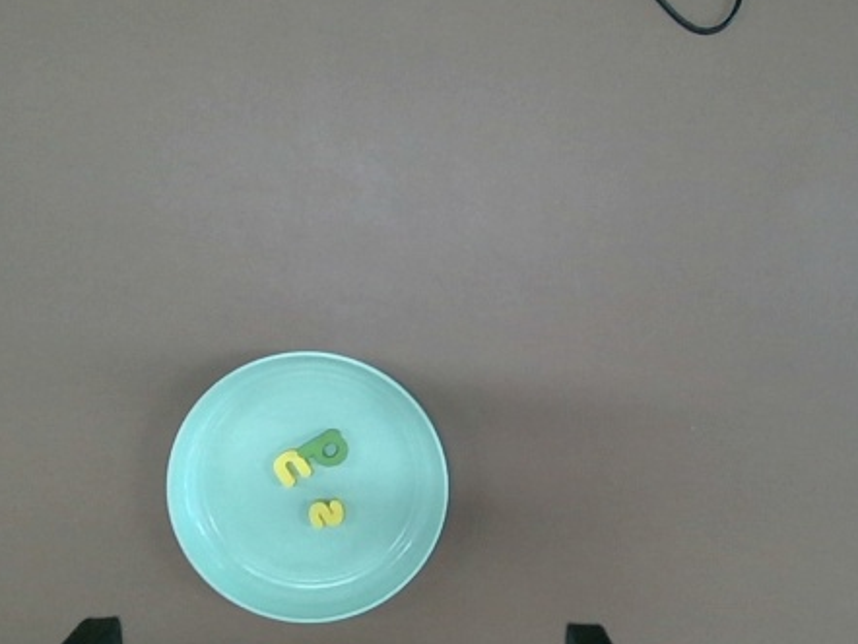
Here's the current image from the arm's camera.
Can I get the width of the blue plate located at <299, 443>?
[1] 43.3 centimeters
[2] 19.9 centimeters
2
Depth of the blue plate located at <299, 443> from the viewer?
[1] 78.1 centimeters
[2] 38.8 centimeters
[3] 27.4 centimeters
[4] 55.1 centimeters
4
